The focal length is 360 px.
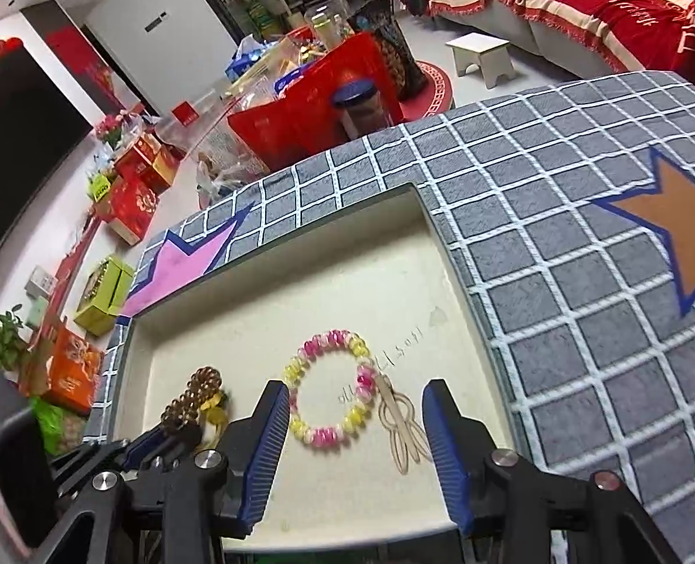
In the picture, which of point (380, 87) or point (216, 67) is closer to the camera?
point (380, 87)

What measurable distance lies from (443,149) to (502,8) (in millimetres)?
1359

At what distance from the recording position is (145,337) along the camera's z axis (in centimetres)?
31.4

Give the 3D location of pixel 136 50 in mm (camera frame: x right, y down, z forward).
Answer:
(-2660, -2964, 3275)

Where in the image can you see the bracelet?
[299, 369]

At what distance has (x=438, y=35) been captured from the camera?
1.99 meters

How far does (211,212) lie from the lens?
421 mm

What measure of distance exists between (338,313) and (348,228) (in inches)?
2.47

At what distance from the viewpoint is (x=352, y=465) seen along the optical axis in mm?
177

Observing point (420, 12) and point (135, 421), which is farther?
point (420, 12)

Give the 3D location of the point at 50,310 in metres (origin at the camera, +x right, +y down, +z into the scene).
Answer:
(-1.518, 0.118, 1.374)

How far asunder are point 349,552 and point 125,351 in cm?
26.3

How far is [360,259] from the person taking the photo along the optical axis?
0.865 ft

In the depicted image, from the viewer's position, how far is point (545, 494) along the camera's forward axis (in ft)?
0.20

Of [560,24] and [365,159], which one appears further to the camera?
[560,24]

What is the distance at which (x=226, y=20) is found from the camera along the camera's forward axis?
3.58 meters

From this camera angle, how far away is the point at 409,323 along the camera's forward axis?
216 mm

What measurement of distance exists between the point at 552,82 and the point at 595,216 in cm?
143.1

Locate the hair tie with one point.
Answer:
(194, 399)
